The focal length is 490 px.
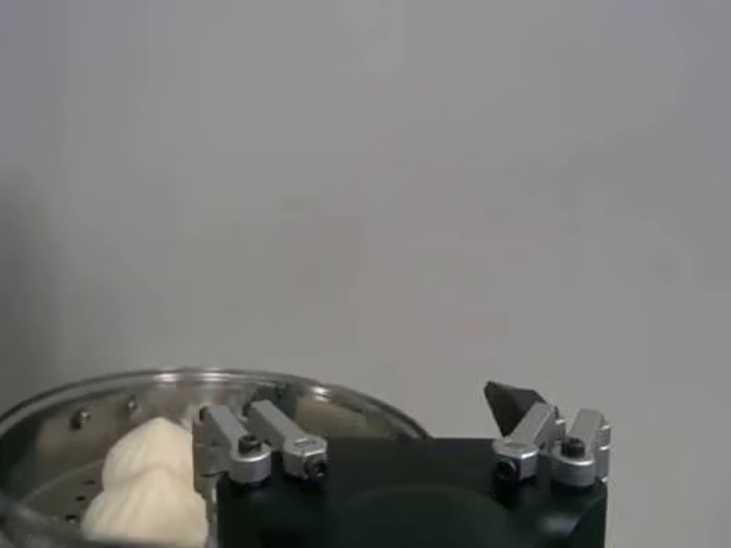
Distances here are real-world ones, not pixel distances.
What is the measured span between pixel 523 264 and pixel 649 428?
210 mm

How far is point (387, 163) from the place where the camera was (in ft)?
2.09

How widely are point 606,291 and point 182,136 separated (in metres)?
0.66

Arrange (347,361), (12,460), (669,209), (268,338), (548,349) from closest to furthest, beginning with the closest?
(12,460)
(669,209)
(548,349)
(347,361)
(268,338)

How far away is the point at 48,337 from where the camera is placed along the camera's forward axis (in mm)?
978

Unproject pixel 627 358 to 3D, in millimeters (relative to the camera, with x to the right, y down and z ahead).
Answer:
(271, 87, 497)

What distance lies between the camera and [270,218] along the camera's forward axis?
736 mm

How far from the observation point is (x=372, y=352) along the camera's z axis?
2.126 ft

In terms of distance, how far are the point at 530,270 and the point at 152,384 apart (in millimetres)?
404

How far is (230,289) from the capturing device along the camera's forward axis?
0.78 m

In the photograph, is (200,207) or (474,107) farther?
(200,207)

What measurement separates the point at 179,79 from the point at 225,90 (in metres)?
0.09

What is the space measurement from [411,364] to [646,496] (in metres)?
0.29

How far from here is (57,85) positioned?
2.717 ft

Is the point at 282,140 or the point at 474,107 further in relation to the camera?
the point at 282,140

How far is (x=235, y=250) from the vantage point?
2.521ft

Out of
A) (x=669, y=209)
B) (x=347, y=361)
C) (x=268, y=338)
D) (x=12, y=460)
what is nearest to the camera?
(x=12, y=460)

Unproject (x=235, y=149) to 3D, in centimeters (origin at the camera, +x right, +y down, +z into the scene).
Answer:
(-19.8, -19.0, 74.9)

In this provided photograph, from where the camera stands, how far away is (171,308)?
830mm

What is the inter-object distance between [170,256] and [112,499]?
0.57 meters

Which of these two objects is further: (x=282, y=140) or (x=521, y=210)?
(x=282, y=140)

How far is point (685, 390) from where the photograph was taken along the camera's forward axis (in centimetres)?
47.6

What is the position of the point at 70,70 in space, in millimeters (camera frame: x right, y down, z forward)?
(-494, -341, 818)
